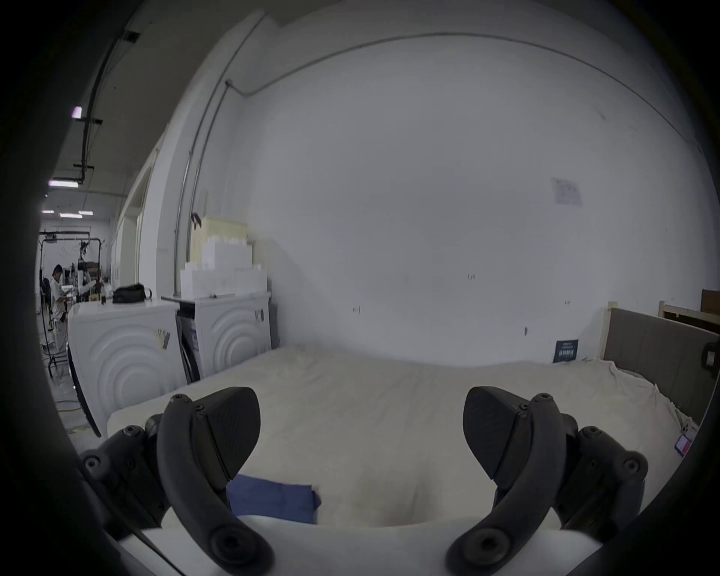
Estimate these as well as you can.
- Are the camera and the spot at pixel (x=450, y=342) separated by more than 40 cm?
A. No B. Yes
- B.
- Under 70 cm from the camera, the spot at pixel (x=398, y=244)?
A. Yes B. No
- B.
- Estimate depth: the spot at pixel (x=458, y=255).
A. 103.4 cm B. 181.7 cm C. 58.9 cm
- A.
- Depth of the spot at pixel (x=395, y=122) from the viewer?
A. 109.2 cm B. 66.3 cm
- A.
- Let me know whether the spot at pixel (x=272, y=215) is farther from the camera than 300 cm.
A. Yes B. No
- B.
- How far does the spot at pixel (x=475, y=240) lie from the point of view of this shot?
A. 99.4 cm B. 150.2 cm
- A.
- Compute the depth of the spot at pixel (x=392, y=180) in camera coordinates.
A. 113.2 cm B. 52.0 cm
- A.
